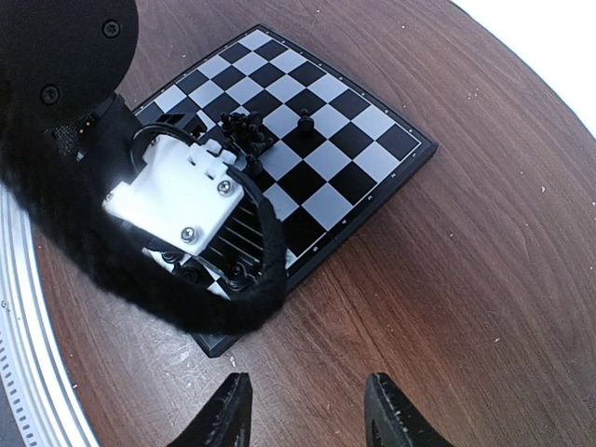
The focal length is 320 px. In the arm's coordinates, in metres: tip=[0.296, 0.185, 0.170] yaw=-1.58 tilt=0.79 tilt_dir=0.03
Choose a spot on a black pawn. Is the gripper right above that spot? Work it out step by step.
Black pawn: pixel (304, 123)
Spot straight below the gripper: (315, 360)
Error right in the picture ≈ -0.004 m
Error up in the picture ≈ 0.206 m
Picture right, in the arm's axes = (cos(yaw), sin(yaw)) = (cos(-1.58), sin(-1.58)) = (-0.009, -1.000)
Picture up, in the arm's axes = (-sin(yaw), cos(yaw)) = (1.000, -0.009)
Move = error right × picture right + error up × picture up = -0.004 × (-0.009, -1.000) + 0.206 × (1.000, -0.009) = (0.206, 0.002) m
Goal = tip + move = (0.296, 0.185) + (0.206, 0.002) = (0.502, 0.187) m
Length of the move = √(0.206² + 0.002²) = 0.206 m
Lined up (within 0.02 m)? 0.206 ≥ 0.02, so no
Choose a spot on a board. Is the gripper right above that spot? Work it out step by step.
Board: pixel (326, 179)
Spot straight below the gripper: (315, 360)
Error right in the picture ≈ 0.014 m
Error up in the picture ≈ 0.152 m
Picture right, in the arm's axes = (cos(yaw), sin(yaw)) = (cos(-1.58), sin(-1.58)) = (-0.009, -1.000)
Picture up, in the arm's axes = (-sin(yaw), cos(yaw)) = (1.000, -0.009)
Move = error right × picture right + error up × picture up = 0.014 × (-0.009, -1.000) + 0.152 × (1.000, -0.009) = (0.152, -0.015) m
Goal = tip + move = (0.296, 0.185) + (0.152, -0.015) = (0.448, 0.170) m
Length of the move = √(0.152² + (-0.015)²) = 0.153 m
Lined up (within 0.02 m)? 0.153 ≥ 0.02, so no
